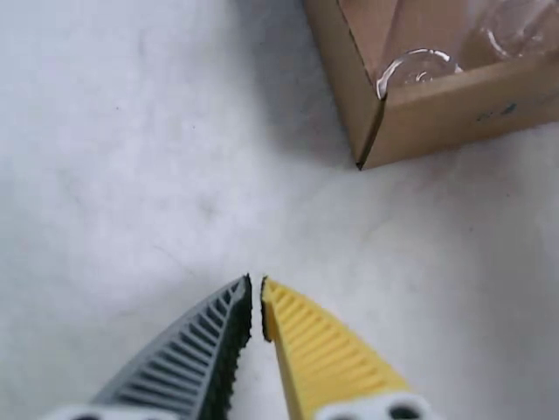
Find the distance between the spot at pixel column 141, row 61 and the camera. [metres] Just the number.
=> 0.196
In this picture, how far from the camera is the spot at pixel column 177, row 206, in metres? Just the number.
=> 0.179
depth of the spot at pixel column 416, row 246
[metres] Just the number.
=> 0.166
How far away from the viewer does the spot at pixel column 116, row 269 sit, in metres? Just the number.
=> 0.174
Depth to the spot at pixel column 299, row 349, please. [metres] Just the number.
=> 0.099
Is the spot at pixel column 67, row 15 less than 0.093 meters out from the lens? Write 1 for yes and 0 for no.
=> 0
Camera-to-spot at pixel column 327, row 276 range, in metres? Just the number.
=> 0.167
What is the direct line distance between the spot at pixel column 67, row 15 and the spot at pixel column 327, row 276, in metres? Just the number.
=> 0.188
